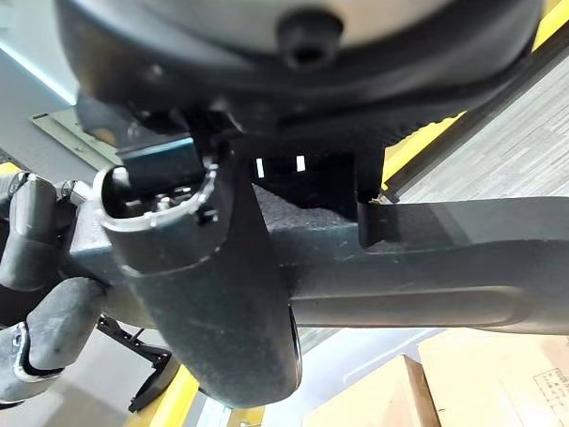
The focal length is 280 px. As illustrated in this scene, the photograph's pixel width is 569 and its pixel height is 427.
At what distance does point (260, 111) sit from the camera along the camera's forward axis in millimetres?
63

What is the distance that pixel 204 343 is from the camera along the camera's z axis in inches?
3.11

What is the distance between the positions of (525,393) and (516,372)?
28mm

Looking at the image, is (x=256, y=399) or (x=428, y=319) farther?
(x=428, y=319)

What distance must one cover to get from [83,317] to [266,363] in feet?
0.300

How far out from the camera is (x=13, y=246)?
0.143 m

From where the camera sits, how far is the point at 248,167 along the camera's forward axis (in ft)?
0.301

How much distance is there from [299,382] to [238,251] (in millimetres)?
70

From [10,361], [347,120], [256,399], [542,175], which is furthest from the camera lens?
[542,175]

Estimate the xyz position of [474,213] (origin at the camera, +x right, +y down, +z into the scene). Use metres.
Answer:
(0.069, 0.000, 0.101)

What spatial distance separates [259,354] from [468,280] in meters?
0.074

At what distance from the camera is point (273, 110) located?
2.47 inches

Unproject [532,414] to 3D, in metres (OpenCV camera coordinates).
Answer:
(0.291, 0.235, 0.313)

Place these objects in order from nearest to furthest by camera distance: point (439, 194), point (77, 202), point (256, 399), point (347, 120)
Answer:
point (347, 120), point (256, 399), point (77, 202), point (439, 194)

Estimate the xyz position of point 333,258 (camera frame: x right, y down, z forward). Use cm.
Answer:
(1.7, 1.5, 9.4)

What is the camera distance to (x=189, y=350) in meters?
0.081

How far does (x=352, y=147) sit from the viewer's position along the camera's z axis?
7.8cm

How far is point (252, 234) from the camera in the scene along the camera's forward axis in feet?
0.238

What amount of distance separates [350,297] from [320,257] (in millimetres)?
30

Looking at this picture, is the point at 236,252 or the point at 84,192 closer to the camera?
the point at 236,252

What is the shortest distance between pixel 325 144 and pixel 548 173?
3.809 feet

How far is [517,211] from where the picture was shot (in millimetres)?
100

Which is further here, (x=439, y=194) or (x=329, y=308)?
(x=439, y=194)
